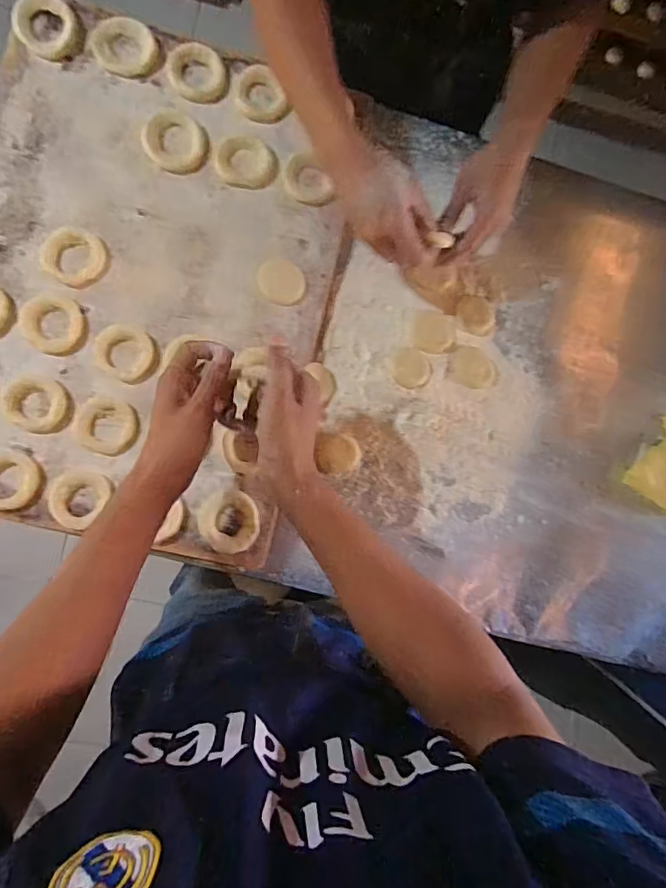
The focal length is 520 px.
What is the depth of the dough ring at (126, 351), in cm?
60.3
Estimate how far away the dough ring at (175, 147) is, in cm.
62.7
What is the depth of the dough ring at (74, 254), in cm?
60.2
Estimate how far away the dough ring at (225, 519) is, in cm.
60.8
